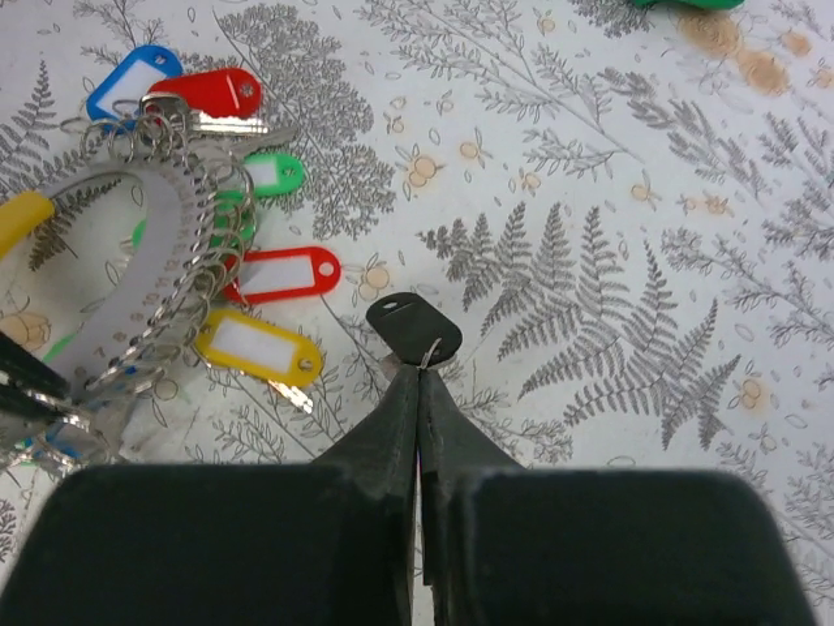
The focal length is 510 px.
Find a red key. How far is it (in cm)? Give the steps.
Pixel: (227, 91)
Endpoints: (150, 89), (261, 94)
Apparent size = sqrt((261 - 150)^2 + (94 - 89)^2) = 111 px
Real size ≈ 4.6 cm
Depth = focal length * real size / apparent size = 510 * 4.6 / 111 = 21.1 cm
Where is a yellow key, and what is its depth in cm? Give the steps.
Pixel: (236, 342)
Endpoints: (251, 374), (270, 324)
Apparent size = sqrt((270 - 251)^2 + (374 - 324)^2) = 53 px
Real size ≈ 2.1 cm
Depth = focal length * real size / apparent size = 510 * 2.1 / 53 = 20.2 cm
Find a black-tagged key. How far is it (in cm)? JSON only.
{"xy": [409, 325], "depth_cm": 17.4}
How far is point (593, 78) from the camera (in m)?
0.268
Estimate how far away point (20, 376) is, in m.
0.121
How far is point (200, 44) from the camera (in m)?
0.236
